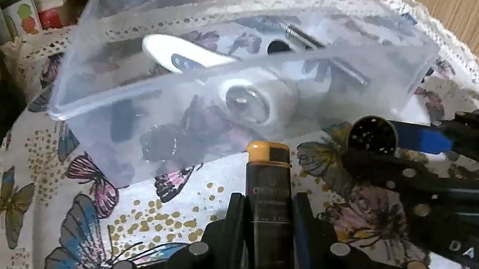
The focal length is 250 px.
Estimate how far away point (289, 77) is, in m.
0.13
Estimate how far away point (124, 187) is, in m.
0.14
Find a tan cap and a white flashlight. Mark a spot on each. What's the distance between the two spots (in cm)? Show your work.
Tan cap: at (259, 153), depth ≈ 13.2 cm
White flashlight: at (253, 101), depth ≈ 13.0 cm
Difference across the image ≈ 2.7 cm
Depth difference = 13.2 - 13.0 = 0.2 cm
Distance = sqrt(difference across the image^2 + depth difference^2) = sqrt(2.7^2 + 0.2^2) = 2.7 cm
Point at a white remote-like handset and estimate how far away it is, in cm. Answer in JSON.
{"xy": [184, 56], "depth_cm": 17.9}
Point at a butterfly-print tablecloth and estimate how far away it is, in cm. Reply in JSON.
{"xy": [77, 234], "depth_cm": 11.1}
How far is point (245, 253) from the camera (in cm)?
11.0
